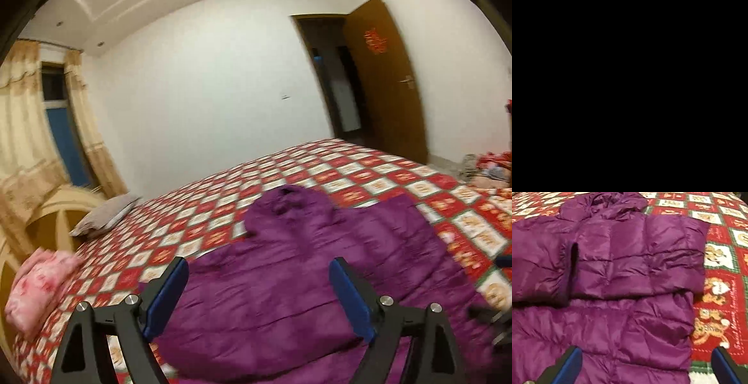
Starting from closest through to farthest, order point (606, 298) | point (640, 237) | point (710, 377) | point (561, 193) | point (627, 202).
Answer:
point (710, 377) → point (606, 298) → point (640, 237) → point (627, 202) → point (561, 193)

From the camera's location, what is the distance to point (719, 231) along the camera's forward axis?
349 mm

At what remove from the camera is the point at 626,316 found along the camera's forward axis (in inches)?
7.14

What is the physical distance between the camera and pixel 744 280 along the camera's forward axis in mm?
233

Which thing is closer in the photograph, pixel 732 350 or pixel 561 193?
pixel 732 350

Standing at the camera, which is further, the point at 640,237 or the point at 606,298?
the point at 640,237

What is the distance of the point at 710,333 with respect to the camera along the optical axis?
175 millimetres

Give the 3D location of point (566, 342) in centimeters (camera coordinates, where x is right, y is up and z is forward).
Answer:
(-6.3, -5.2, 16.3)

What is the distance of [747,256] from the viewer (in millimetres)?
279

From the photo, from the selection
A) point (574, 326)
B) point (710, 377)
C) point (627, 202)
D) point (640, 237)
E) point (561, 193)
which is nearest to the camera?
point (710, 377)

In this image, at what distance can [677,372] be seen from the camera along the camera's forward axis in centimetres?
14.0

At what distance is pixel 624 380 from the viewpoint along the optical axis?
0.14 meters

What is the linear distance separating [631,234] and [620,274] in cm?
8.5

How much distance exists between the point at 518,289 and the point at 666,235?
215 millimetres

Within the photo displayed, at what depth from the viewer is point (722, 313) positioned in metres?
0.19

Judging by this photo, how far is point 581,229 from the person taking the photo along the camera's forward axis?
1.079 feet

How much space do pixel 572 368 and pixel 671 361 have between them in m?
0.09

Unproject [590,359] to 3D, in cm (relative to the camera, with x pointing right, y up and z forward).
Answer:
(-3.6, -6.3, 15.1)

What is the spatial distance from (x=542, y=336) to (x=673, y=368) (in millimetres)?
132

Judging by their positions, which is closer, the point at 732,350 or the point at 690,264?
the point at 732,350

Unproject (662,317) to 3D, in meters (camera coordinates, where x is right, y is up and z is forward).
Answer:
(0.032, -0.029, 0.174)

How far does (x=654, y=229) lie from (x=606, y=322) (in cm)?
16.2
